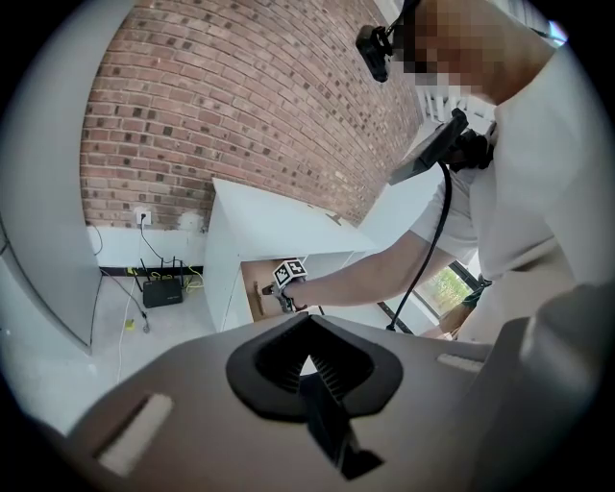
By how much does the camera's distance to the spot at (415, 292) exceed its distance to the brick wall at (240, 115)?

1287 mm

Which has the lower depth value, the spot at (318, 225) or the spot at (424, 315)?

the spot at (318, 225)

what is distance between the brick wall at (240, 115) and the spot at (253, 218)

595 mm

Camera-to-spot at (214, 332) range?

734 mm

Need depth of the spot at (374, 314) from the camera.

1685 mm

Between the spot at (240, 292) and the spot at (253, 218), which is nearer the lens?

the spot at (240, 292)

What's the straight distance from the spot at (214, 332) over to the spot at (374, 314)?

1774 mm

